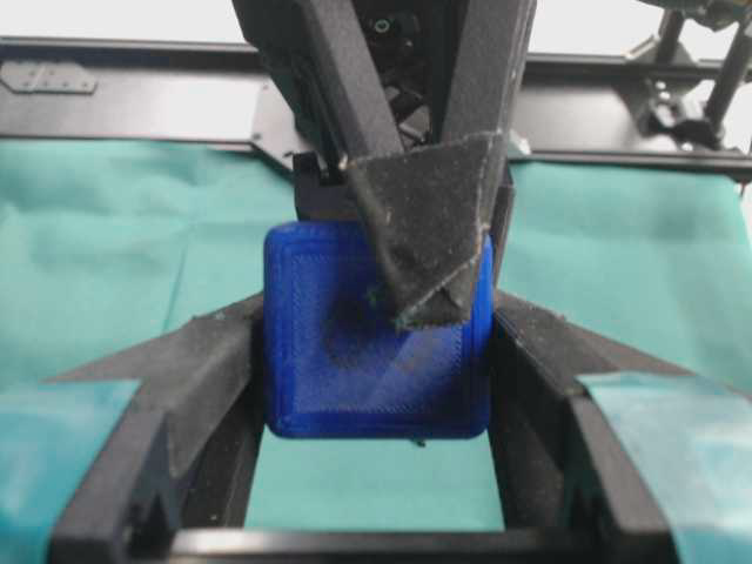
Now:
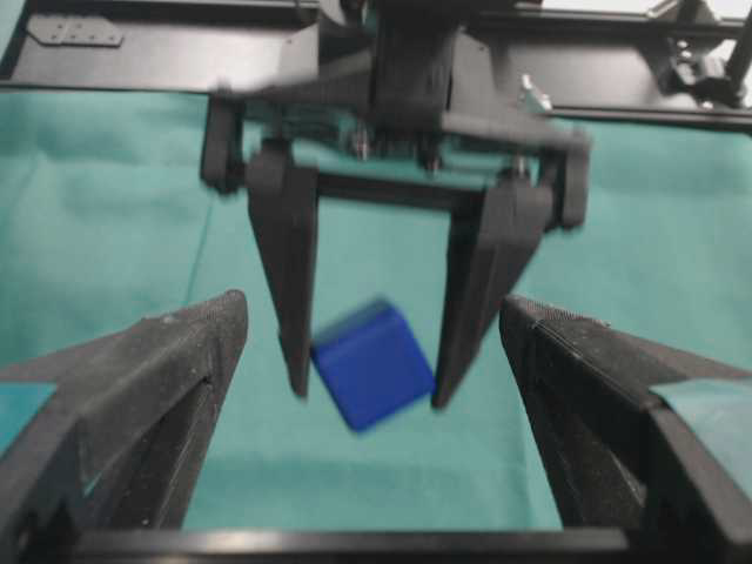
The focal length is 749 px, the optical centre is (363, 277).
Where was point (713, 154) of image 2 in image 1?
[695, 197]
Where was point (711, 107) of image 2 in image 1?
[691, 149]
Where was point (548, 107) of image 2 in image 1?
[527, 152]
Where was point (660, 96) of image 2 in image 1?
[640, 139]
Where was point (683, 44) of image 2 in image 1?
[661, 85]
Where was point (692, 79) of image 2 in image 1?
[671, 121]
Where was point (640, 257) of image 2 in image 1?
[624, 305]
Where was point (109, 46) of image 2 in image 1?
[82, 93]
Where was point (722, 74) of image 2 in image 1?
[701, 115]
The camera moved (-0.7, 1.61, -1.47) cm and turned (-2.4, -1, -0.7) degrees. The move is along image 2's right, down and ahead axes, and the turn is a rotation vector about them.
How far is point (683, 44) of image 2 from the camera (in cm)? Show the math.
In image 1: (661, 85)
Lens distortion: small
Corrected for the turn = (661, 85) rotated by (2.4, 1, 0.7) degrees = (682, 53)
Parallax in y = 53 - 44 = 9 px, too small to triangulate
Depth by eye ≈ 78.2 cm
